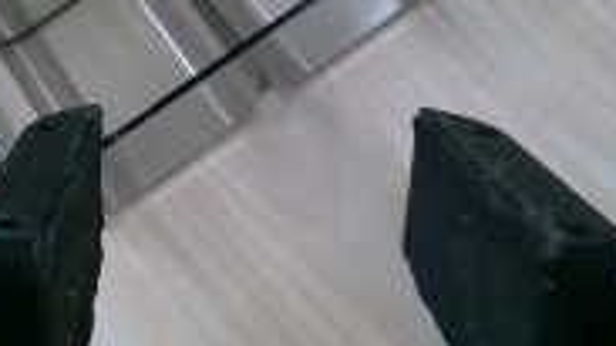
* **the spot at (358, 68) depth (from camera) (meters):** 0.201
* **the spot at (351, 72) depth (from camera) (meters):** 0.201
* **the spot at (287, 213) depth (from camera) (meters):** 0.193
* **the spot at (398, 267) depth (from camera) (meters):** 0.190
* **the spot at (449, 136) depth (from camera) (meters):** 0.097
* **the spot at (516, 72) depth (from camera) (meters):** 0.201
